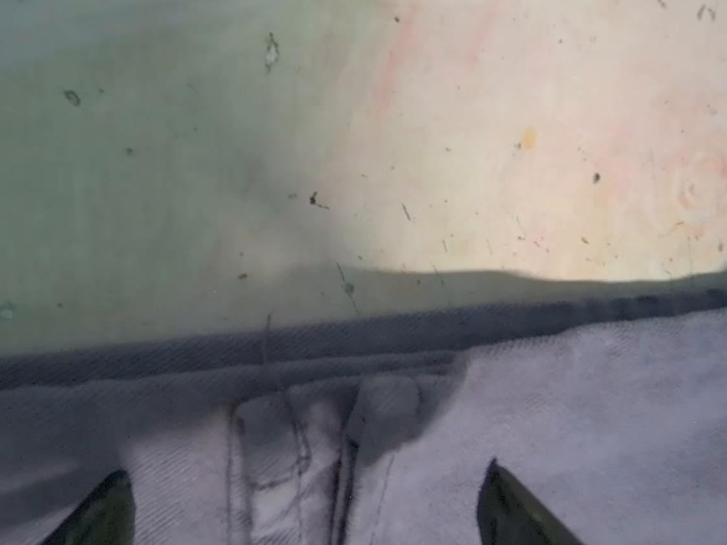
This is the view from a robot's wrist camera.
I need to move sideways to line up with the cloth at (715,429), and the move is 16.1 centimetres right.
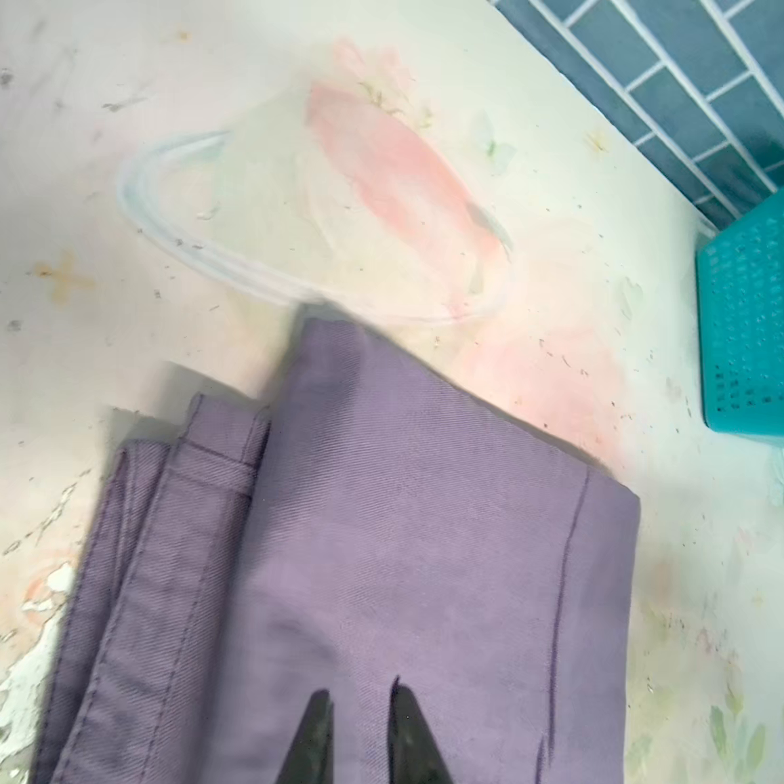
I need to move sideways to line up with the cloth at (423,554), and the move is 3.1 centimetres right.
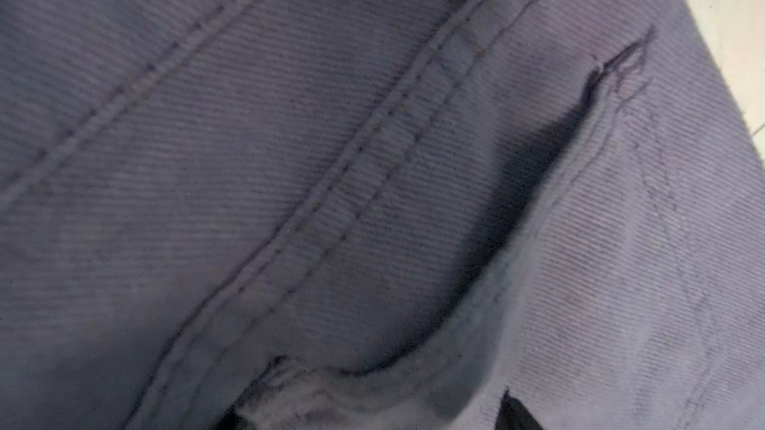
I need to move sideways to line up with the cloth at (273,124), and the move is 2.1 centimetres left.
